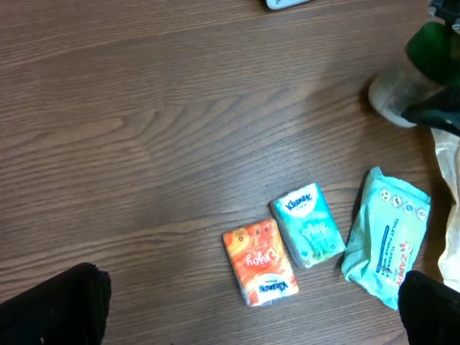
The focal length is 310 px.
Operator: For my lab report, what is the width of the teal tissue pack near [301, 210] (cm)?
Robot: About 5.1 cm
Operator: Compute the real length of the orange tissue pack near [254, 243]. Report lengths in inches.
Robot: About 2.9 in
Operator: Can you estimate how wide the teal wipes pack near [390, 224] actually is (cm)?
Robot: About 7.1 cm
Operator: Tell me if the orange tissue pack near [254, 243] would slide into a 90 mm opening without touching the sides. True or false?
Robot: True
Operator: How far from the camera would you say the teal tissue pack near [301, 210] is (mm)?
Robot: About 302 mm
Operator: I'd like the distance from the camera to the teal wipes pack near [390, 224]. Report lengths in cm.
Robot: About 31.6 cm
